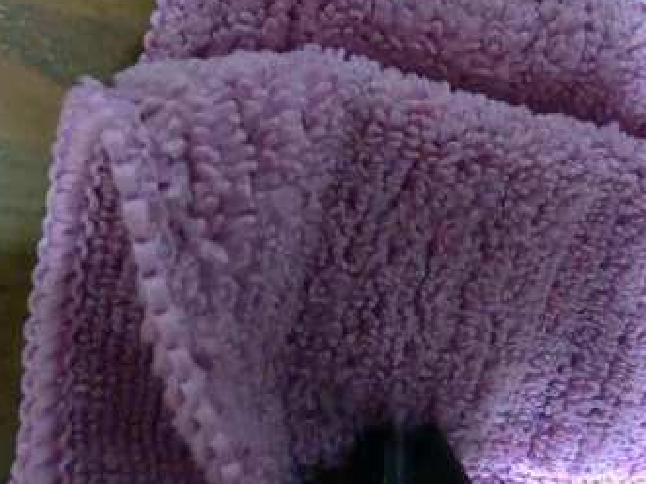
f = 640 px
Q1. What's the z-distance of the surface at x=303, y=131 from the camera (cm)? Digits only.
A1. 7.4

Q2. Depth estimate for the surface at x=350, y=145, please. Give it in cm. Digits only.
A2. 7.7

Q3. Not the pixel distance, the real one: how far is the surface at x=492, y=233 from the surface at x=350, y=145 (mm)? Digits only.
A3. 24

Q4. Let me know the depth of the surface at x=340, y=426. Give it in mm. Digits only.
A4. 86

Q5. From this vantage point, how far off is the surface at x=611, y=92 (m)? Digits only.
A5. 0.096

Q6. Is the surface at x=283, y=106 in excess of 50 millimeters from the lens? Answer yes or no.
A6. yes

